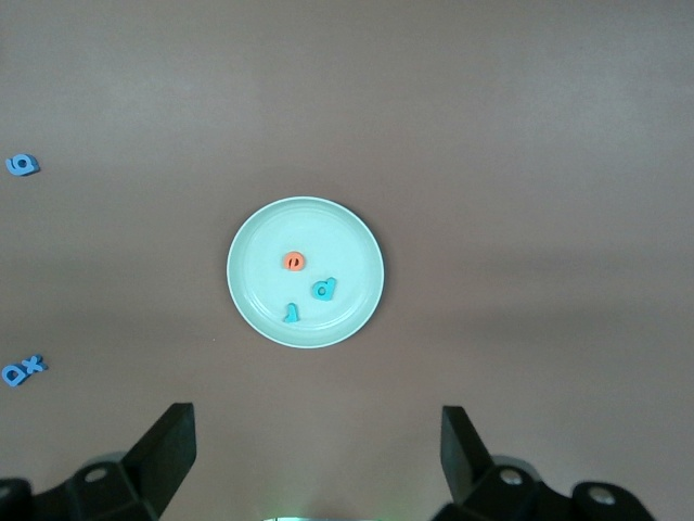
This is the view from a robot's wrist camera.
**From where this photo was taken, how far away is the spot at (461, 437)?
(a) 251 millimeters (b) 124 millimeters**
b

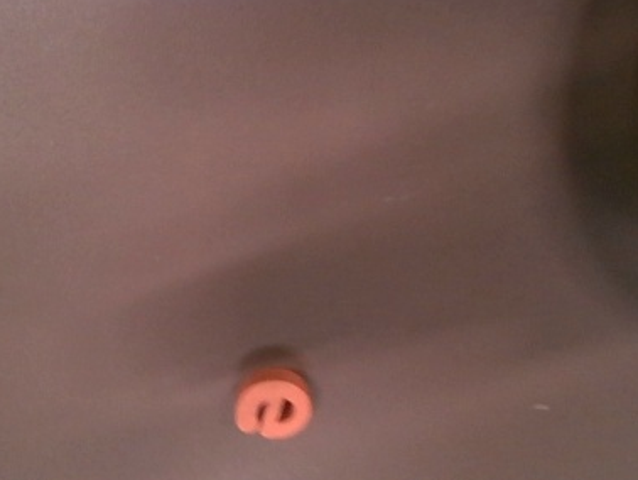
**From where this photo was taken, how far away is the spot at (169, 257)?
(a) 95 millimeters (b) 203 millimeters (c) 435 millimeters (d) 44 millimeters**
b

